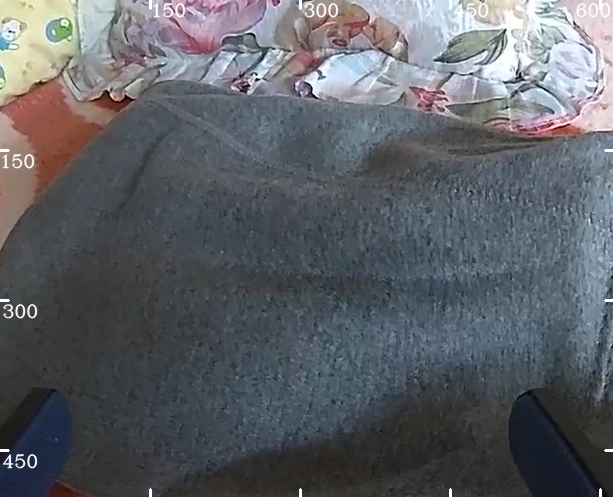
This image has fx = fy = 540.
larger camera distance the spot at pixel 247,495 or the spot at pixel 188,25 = the spot at pixel 188,25
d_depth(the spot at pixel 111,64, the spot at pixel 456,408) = 12 in
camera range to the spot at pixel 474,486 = 5 in
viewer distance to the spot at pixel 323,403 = 7 in
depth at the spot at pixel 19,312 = 9 in
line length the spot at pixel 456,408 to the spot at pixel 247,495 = 3 in
